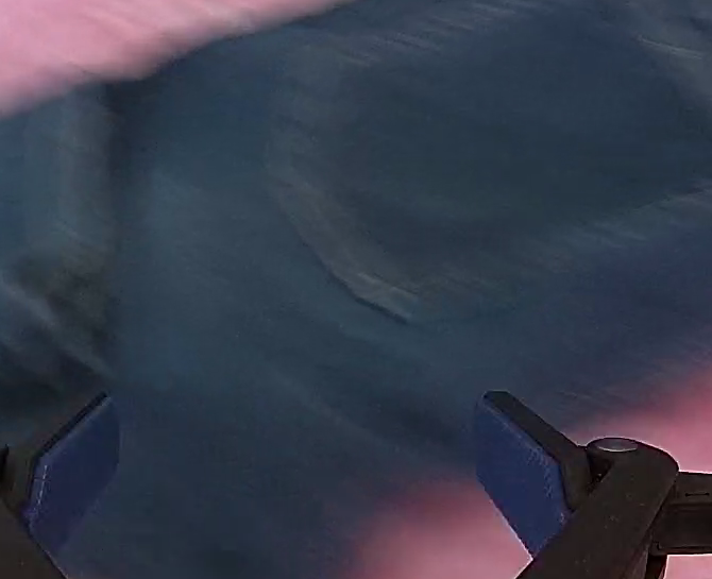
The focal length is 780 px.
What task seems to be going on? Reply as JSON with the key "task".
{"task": "handling a garment"}

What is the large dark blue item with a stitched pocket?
A pair of jeans

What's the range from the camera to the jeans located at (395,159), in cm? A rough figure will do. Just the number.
30

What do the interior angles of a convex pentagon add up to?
They add up to 540 degrees.

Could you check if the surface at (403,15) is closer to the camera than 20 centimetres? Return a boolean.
False

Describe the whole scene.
A blurry close-up shows dark blue denim with a visible pocket, lying over a pink surface. Two black gripper fingers with blue pads reach in from the bottom of the view.

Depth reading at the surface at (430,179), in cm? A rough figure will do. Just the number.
29

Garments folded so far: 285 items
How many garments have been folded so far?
285 items

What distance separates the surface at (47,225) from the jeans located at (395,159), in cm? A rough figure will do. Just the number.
14

